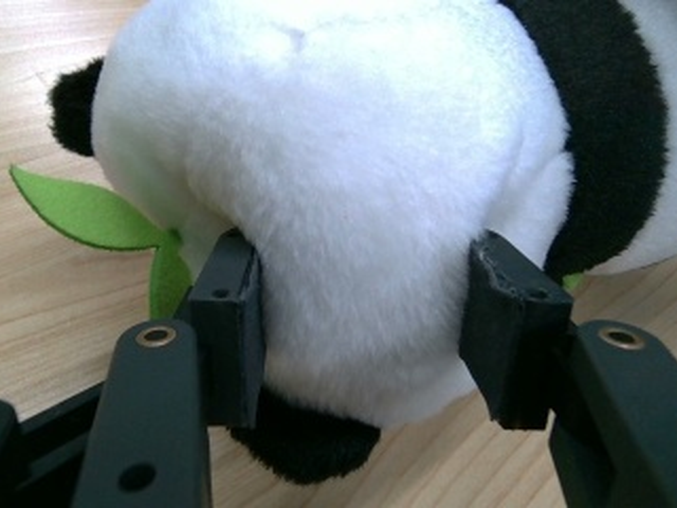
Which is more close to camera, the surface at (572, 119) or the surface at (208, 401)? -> The surface at (208, 401)
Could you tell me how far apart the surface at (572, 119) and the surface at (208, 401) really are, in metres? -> ~0.110 metres
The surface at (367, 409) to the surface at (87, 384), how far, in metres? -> ~0.091 metres
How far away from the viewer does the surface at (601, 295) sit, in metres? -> ~0.221 metres
